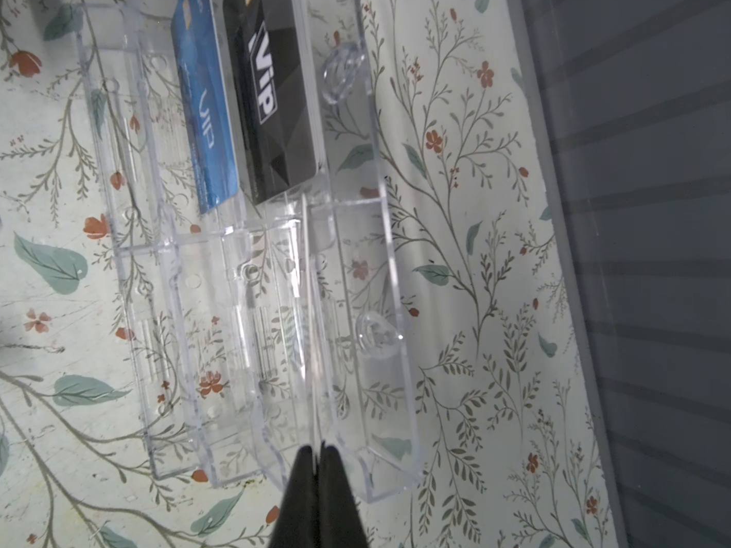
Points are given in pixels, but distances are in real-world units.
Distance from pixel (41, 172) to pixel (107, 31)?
About 7.6cm

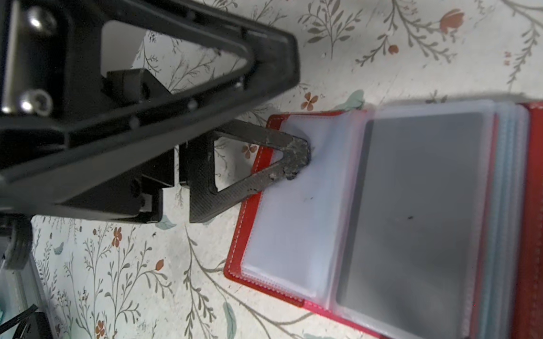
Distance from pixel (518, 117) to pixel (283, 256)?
About 12.8cm

